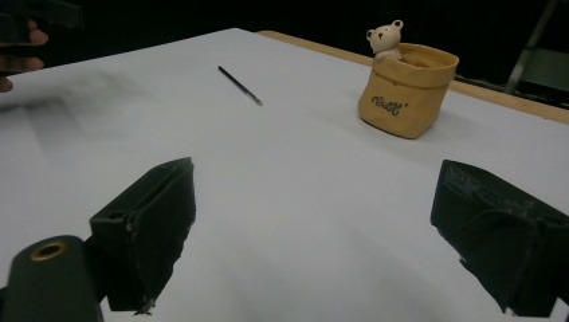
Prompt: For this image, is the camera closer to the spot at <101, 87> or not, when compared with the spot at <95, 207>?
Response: no

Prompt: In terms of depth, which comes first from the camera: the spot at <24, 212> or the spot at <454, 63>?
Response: the spot at <24, 212>

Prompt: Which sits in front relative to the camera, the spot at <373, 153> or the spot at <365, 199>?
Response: the spot at <365, 199>

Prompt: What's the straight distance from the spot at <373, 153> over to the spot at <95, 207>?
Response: about 248 mm

